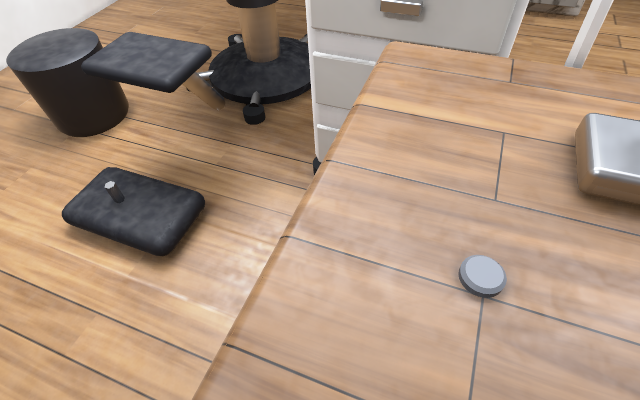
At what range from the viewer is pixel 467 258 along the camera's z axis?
387 mm

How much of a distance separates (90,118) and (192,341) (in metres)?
1.166

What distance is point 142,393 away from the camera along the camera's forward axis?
1.032 meters

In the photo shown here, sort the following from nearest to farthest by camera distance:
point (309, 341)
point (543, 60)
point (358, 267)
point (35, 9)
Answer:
1. point (309, 341)
2. point (358, 267)
3. point (543, 60)
4. point (35, 9)

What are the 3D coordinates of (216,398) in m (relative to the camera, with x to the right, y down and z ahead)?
(-0.088, 0.168, 0.320)

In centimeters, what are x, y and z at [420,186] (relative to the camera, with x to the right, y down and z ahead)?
(12.4, -1.7, 46.5)

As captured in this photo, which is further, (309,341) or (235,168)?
(235,168)

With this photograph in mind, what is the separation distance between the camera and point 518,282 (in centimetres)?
37.8

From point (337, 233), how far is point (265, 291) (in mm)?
102

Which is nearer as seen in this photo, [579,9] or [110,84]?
[110,84]

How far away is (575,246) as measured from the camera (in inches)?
15.82

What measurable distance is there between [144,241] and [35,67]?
2.879 ft

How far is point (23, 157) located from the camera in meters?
1.682

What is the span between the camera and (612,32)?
2.182 m

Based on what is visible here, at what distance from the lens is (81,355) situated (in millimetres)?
1105

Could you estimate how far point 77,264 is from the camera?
1.308 meters

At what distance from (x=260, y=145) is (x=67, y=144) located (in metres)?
0.894

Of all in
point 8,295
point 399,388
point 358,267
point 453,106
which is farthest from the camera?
point 8,295

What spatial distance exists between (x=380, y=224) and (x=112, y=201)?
1233 millimetres

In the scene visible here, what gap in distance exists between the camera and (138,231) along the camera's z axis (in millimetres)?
1266

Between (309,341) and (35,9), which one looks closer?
(309,341)

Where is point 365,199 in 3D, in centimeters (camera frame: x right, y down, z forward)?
(5.5, -0.1, 45.5)

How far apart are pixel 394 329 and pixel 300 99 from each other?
1.658m
